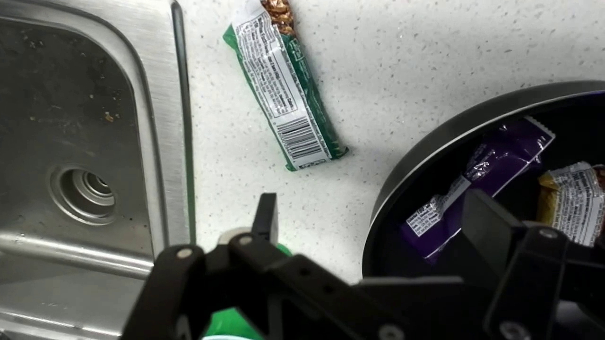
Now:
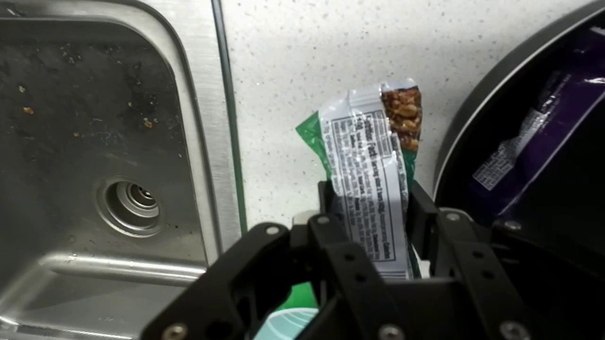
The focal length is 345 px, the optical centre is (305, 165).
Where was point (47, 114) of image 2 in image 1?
[3, 95]
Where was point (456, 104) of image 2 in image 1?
[398, 154]
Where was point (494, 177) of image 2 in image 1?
[424, 226]
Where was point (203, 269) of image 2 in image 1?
[154, 262]
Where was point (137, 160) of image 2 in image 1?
[95, 151]
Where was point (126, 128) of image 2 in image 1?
[86, 119]
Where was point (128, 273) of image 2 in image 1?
[77, 259]
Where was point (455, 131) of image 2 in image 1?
[388, 187]
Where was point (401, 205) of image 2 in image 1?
hidden
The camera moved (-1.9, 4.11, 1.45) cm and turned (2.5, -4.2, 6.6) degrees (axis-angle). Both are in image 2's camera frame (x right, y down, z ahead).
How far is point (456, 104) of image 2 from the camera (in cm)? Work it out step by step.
Match in image 1: (398, 154)
Lens distortion: small
Without the rotation = (398, 154) rotated by (-2.5, 4.2, -6.6) degrees = (424, 157)
Disparity in y = 157 - 104 = 53 px
Pixels from centre = 157 - 165 = -8 px
Depth = (focal length × move down - pixels from centre × move ahead) / disparity = (345 × 4.11 - (-8) × 1.45) / 53 = (1417.95 - (-11.6)) / 53 = 1429.55 / 53 = 27.0 cm
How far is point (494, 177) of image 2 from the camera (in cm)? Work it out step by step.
Match in image 1: (424, 226)
Lens distortion: small
Without the rotation = (424, 226) rotated by (-2.5, 4.2, -6.6) degrees = (462, 228)
Disparity in y = 228 - 177 = 51 px
Pixels from centre = 228 - 165 = 63 px
Depth = (focal length × move down - pixels from centre × move ahead) / disparity = (345 × 4.11 - 63 × 1.45) / 51 = (1417.95 - 91.35) / 51 = 1326.6 / 51 = 26.0 cm
